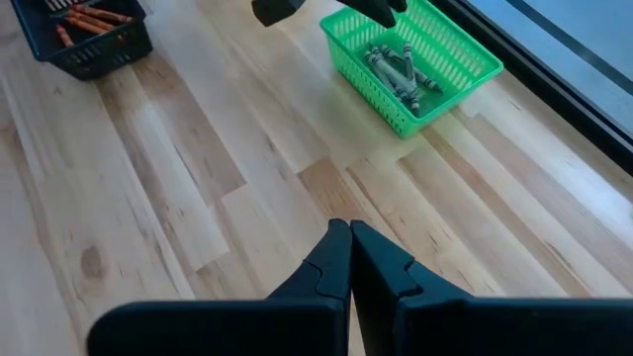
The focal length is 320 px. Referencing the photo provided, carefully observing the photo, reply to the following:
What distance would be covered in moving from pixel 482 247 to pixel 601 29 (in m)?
1.956

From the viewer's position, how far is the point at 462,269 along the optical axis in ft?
0.923

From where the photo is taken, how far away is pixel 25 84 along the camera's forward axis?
36.3cm

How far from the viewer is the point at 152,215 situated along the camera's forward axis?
0.302 meters

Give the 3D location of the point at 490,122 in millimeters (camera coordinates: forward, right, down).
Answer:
(343, 180, -60)

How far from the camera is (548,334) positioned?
3.5 centimetres

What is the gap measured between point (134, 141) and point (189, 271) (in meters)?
0.154

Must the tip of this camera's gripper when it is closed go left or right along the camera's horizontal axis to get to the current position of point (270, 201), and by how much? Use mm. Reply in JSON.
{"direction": "left", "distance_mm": 60}

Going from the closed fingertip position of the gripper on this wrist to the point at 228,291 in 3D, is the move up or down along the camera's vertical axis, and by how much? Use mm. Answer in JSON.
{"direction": "down", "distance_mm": 79}

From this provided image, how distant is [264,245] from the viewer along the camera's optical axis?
290 millimetres

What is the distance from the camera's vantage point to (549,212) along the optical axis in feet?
0.990

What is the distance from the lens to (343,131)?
0.339 m

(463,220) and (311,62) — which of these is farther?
(311,62)

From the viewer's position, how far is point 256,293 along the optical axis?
0.897 feet

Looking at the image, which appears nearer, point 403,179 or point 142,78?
point 403,179

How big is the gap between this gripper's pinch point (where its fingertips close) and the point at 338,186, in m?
0.204

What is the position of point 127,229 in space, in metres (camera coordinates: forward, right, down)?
(0.296, -0.182, 0.048)

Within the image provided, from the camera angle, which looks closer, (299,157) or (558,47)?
(299,157)

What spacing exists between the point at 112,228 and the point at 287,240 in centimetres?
16.4

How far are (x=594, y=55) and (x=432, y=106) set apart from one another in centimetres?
172.7

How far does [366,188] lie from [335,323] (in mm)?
281

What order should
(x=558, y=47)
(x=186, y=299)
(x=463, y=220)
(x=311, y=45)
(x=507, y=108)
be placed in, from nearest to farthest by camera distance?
(x=186, y=299) → (x=463, y=220) → (x=507, y=108) → (x=311, y=45) → (x=558, y=47)

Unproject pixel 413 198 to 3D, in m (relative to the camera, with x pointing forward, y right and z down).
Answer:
(0.308, 0.088, 0.020)

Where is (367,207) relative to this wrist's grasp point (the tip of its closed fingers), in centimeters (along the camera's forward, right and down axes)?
(19.5, 3.2, 0.9)

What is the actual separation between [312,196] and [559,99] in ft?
0.930

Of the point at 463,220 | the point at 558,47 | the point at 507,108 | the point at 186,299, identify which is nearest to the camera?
the point at 186,299

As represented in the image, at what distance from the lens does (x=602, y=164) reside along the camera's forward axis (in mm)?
321
